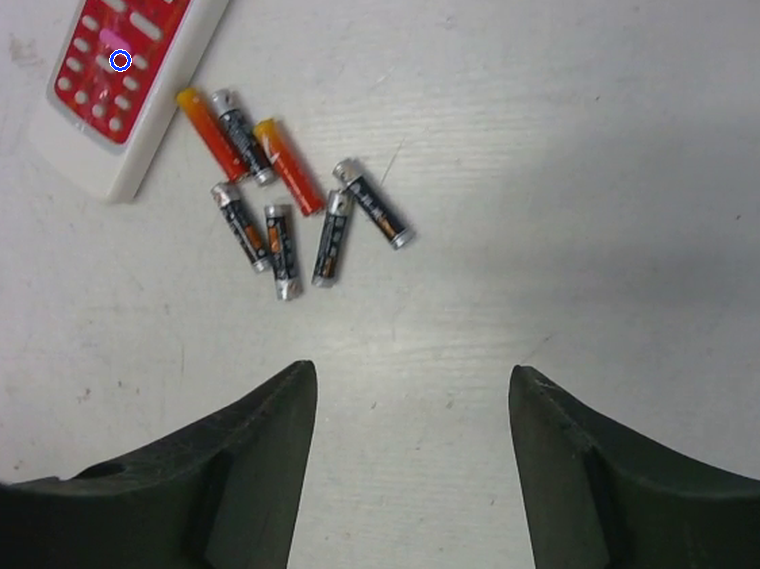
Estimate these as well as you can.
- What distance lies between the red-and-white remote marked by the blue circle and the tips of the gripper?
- roughly 18.6 centimetres
